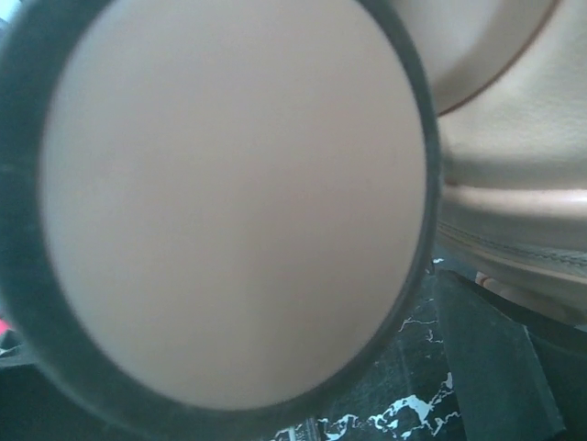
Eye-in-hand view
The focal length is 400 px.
In this image, the depth of the spot at pixel column 514, row 322 is roughly 0.084 meters.
From the spot at pixel column 529, row 353 to the spot at pixel column 455, row 74 it is 0.055 meters.
The spot at pixel column 507, row 389 is at a depth of 0.084 meters.
The depth of the spot at pixel column 455, row 74 is 0.066 meters.
The image puts the spot at pixel column 529, row 353 at a depth of 0.074 meters.
The image puts the spot at pixel column 493, row 354 at a depth of 0.091 meters.
